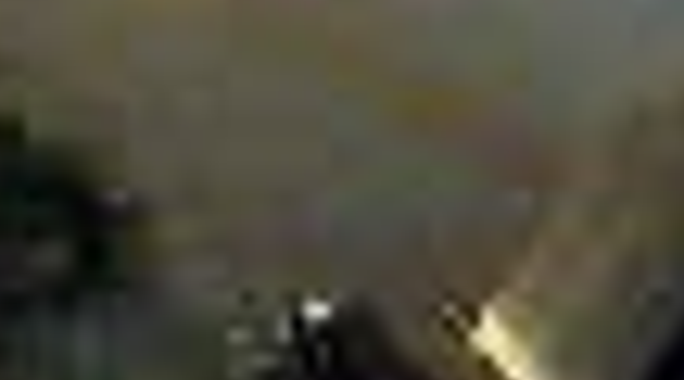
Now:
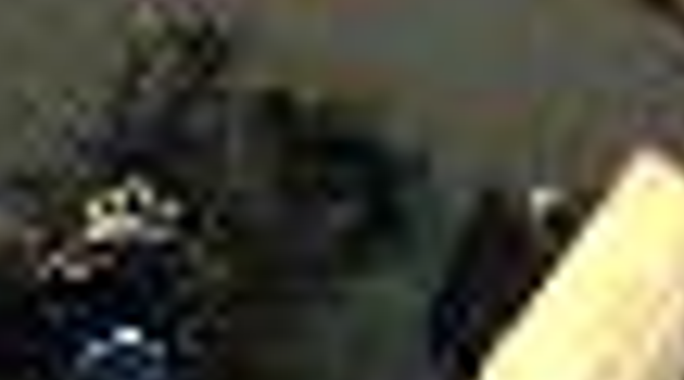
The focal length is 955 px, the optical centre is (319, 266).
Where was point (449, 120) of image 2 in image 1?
[171, 169]
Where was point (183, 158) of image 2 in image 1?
out of view
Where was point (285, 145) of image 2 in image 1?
out of view
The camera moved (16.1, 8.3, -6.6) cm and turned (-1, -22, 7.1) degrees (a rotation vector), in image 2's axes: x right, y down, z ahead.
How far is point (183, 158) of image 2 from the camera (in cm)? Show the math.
Same point in image 1: out of view, so can't triangulate
Estimated depth: about 220.2 cm
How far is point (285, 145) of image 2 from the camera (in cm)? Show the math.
Same point in image 1: out of view, so can't triangulate
Estimated depth: about 213.4 cm
